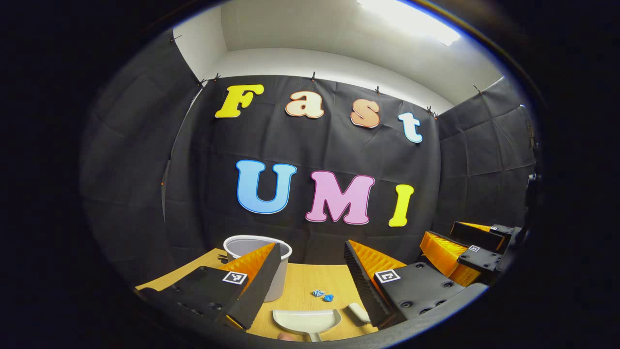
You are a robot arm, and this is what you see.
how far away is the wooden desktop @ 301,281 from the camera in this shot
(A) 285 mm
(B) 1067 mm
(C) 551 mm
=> C
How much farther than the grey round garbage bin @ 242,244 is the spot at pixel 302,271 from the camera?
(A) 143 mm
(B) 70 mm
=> A
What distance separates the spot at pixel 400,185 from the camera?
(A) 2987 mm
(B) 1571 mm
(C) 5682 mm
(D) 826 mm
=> D
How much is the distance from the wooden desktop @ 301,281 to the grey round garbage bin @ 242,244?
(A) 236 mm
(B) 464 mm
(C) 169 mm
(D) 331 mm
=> D
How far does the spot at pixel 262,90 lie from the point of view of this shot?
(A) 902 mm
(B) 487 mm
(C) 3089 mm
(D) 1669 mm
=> A
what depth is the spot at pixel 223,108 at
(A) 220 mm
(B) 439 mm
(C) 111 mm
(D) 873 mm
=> D
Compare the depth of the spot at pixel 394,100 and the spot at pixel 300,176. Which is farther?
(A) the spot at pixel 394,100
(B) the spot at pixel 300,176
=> A
